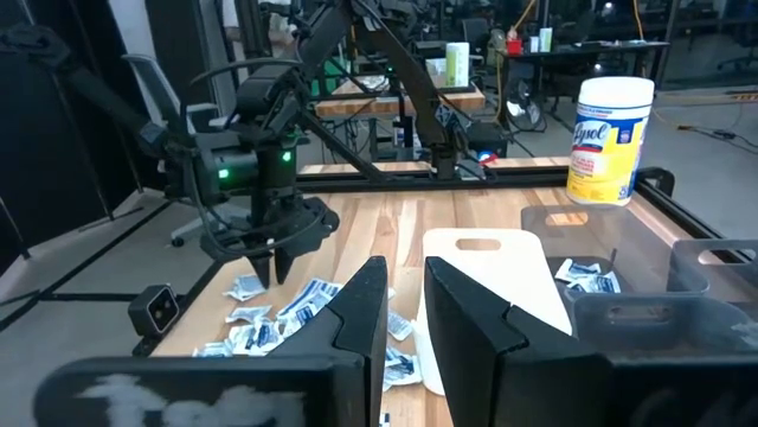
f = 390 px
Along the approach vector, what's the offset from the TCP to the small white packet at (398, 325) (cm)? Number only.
27.8
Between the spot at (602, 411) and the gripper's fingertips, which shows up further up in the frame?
the gripper's fingertips
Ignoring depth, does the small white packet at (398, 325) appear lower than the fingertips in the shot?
yes
